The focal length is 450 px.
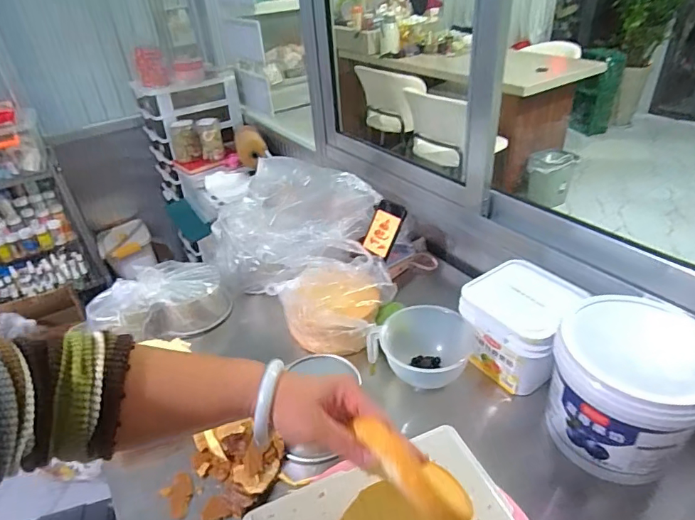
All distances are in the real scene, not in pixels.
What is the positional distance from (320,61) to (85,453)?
3.751ft

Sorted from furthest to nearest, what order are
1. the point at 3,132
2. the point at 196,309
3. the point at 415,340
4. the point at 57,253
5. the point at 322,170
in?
the point at 57,253
the point at 3,132
the point at 322,170
the point at 196,309
the point at 415,340

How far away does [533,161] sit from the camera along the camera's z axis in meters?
2.66

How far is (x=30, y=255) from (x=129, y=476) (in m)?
1.27

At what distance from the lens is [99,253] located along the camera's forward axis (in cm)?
172.0

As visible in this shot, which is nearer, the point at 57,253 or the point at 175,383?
the point at 175,383

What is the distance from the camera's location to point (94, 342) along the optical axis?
0.39 metres

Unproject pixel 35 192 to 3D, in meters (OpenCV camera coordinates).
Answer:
(-1.144, -0.247, 1.674)

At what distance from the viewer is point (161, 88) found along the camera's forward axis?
159.1 cm

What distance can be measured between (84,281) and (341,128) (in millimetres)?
1090

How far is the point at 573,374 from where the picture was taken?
61.3 cm

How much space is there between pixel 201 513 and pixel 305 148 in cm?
111.5

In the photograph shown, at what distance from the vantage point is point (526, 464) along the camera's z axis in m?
0.78

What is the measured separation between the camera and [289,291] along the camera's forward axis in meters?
0.88

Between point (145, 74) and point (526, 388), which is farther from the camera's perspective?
point (145, 74)

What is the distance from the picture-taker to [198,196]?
4.957 ft

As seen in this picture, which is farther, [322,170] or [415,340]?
[322,170]

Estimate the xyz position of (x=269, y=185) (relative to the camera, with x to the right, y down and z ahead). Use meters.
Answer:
(-0.183, -0.177, 1.063)

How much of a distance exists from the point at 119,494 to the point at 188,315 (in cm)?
33.5

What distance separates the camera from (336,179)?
99.5 centimetres

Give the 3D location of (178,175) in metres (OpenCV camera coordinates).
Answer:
(-0.626, -0.315, 1.679)

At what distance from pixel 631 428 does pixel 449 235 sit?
589 mm

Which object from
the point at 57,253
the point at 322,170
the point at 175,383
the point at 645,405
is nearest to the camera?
the point at 175,383
